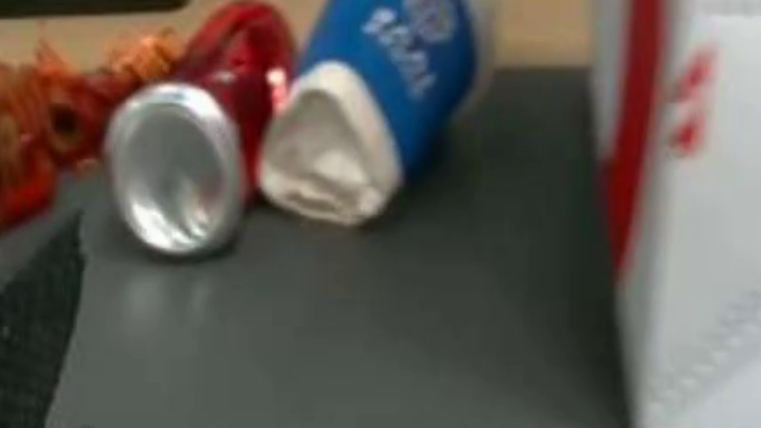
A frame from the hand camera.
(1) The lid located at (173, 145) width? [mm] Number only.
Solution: 54
